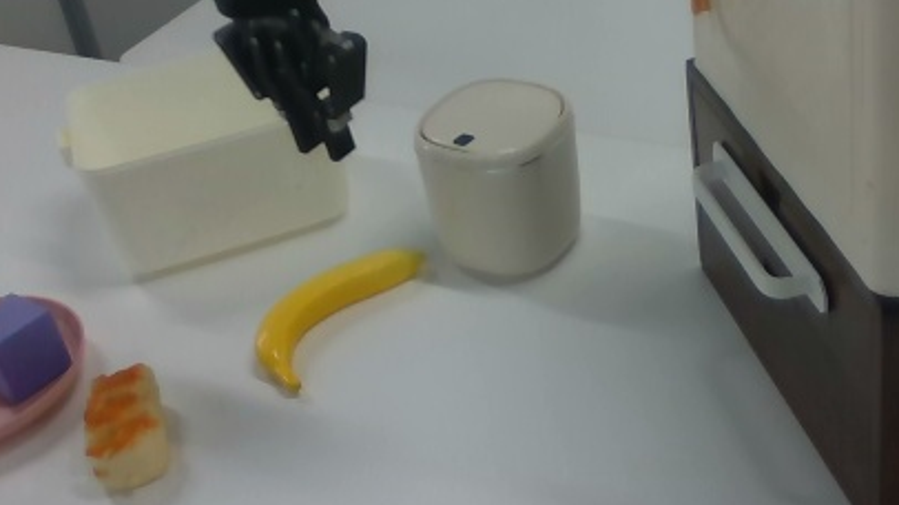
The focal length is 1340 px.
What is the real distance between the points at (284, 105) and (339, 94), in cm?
7.3
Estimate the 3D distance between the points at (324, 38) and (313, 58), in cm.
2.4
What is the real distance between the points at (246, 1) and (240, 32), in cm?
7.0
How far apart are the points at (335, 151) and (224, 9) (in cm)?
13.1
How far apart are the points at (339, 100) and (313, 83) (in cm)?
2.7
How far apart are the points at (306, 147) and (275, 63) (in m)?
0.076
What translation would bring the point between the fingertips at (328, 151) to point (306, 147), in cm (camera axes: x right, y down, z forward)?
-1.7, -0.3, 0.4
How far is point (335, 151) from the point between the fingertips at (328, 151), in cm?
2.5
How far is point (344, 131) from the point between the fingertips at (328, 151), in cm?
3.6
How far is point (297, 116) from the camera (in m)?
0.975
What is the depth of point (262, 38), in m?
0.927
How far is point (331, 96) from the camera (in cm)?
91.8
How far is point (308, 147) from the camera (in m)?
0.989
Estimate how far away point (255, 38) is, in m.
0.923
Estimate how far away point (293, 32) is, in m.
0.904
